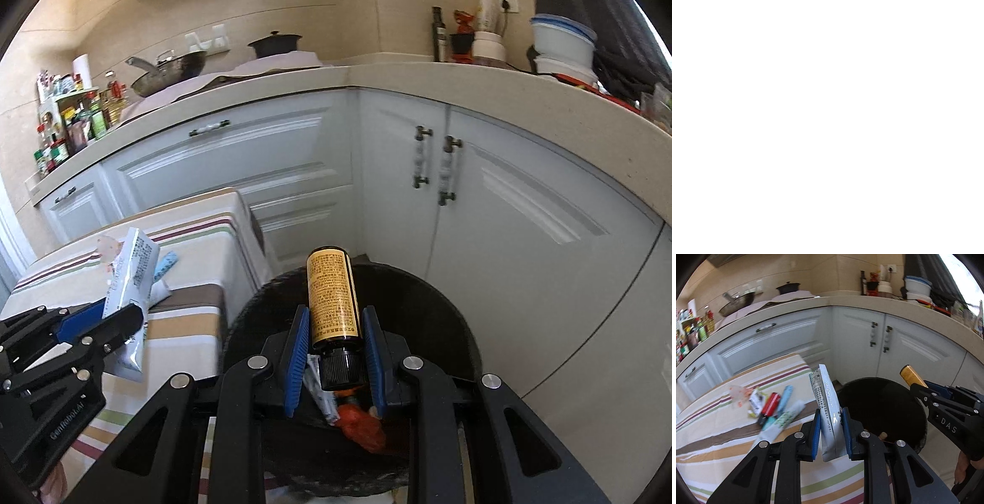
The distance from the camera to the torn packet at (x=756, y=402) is 19.4 cm.
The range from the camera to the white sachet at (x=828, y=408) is 11.1 cm.
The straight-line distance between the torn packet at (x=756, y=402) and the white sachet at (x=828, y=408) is 16.6 cm.
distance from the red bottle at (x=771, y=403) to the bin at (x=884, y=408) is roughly 35.2 cm
